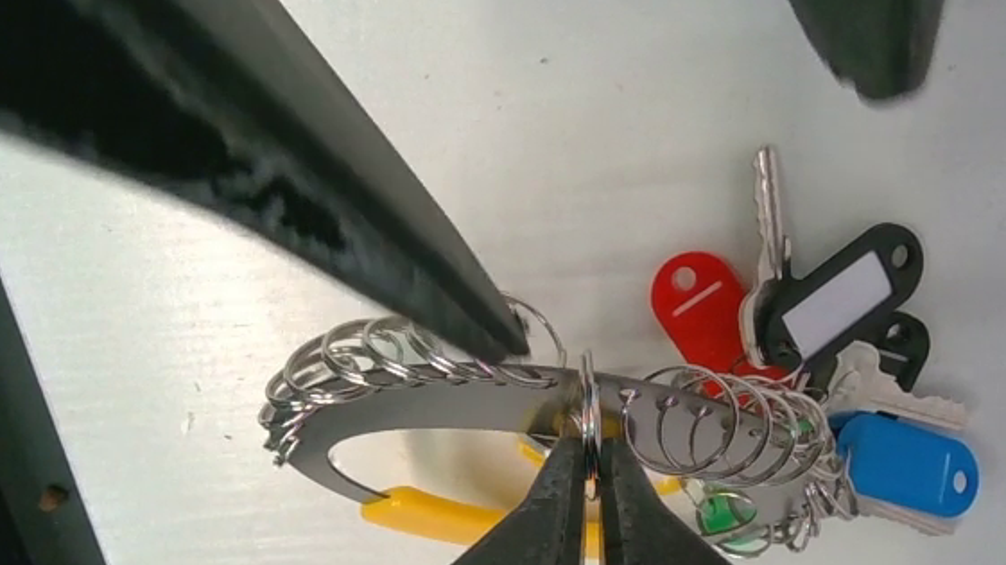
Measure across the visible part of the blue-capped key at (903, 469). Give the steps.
Real size ~ 2.2 cm
Opposite edges: (889, 504), (921, 428)
Size in the image = sqrt((921 - 889)**2 + (504 - 428)**2) = 82 px
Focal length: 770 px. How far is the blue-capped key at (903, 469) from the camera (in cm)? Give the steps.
Distance = focal length * real size / size in the image = 770 * 2.2 / 82 = 20.7 cm
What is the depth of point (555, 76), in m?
0.176
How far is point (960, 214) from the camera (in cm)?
19.5
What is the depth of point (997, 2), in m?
0.176
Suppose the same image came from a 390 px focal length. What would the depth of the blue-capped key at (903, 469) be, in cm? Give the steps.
Distance = focal length * real size / size in the image = 390 * 2.2 / 82 = 10.5 cm
